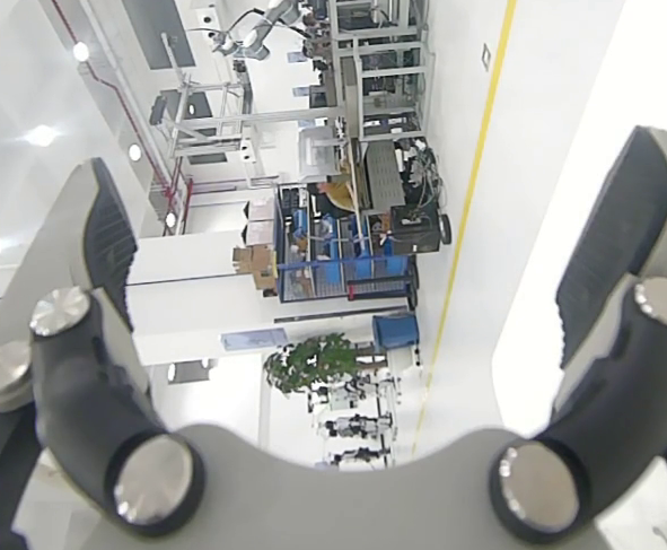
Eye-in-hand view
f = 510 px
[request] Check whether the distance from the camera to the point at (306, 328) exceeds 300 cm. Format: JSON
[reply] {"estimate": true}
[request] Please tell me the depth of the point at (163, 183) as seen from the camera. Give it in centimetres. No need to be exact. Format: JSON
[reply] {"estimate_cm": 754}
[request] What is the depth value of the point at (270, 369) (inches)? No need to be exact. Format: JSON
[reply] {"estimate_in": 258}
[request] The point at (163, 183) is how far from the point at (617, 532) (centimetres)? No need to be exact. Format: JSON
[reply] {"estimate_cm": 773}
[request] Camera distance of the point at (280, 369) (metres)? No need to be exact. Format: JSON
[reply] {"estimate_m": 6.48}
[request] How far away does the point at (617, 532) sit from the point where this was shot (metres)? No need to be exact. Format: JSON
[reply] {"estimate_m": 0.52}
